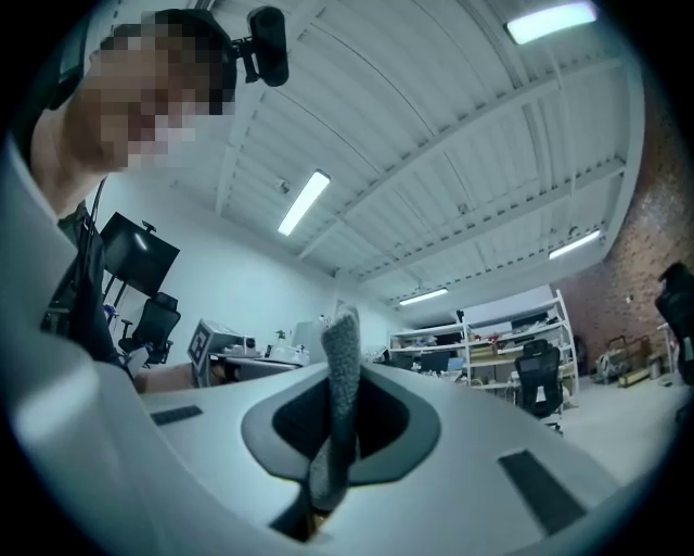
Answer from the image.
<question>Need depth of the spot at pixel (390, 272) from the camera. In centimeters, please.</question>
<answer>324.9</answer>
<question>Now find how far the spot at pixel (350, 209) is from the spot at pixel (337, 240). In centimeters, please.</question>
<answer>81.7</answer>
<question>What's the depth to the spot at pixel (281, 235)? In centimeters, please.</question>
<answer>287.8</answer>
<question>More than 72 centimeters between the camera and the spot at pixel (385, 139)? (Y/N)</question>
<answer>Y</answer>
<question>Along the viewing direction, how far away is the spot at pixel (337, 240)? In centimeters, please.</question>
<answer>289.4</answer>
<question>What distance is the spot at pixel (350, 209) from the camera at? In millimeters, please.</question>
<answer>2157</answer>
